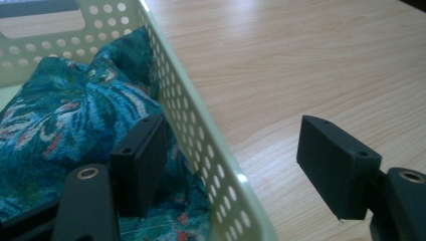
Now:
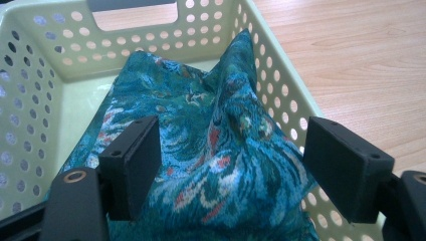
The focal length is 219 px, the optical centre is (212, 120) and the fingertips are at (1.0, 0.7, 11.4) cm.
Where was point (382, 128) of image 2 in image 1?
[281, 102]
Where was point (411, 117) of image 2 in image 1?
[305, 93]
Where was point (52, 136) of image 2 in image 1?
out of view
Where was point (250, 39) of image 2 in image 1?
[145, 33]
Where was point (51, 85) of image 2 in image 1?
out of view
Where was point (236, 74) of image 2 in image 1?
[102, 47]
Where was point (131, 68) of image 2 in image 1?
[42, 72]
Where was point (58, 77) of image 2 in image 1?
out of view
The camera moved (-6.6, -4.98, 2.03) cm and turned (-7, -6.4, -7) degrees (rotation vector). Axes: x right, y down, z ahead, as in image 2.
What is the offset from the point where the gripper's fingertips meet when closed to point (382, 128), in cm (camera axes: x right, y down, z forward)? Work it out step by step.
Same point in image 1: (281, 102)
Lens distortion: small
With the camera's turn undone = (281, 102) rotated by (7, 6.4, 7) degrees = (314, 84)
Parallax in x = 314 - 382 = -68 px
Pixels from centre = 314 - 212 = 102 px
Depth = (focal length * move right - pixels from centre * move ahead) / parallax = (219 * (-6.6) - 102 * 2.03) / (-68) = (-1445.4 - 207.06) / (-68) = -1652.46 / (-68) = 24.3 cm
Right of the camera ≈ 19.1 cm
Down from the camera ≈ 0.9 cm
From the fingertips = (right, down, depth) - fingertips = (19.1, 0.9, 24.3) - (1.0, 0.7, 11.4) = (18.1, 0.2, 12.9) cm
Would the fingertips close on that exact spot? no
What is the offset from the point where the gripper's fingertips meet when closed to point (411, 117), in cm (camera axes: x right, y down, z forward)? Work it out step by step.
Same point in image 1: (305, 93)
Lens distortion: small
With the camera's turn undone = (305, 93) rotated by (7, 6.4, 7) degrees = (342, 77)
Parallax in x = 342 - 411 = -69 px
Pixels from centre = 342 - 212 = 130 px
Depth = (focal length * move right - pixels from centre * move ahead) / parallax = (219 * (-6.6) - 130 * 2.03) / (-69) = (-1445.4 - 263.9) / (-69) = -1709.3 / (-69) = 24.8 cm
Right of the camera ≈ 22.8 cm
Down from the camera ≈ -0.3 cm
From the fingertips = (right, down, depth) - fingertips = (22.8, -0.3, 24.8) - (1.0, 0.7, 11.4) = (21.8, -1.0, 13.4) cm
Would the fingertips close on that exact spot? no
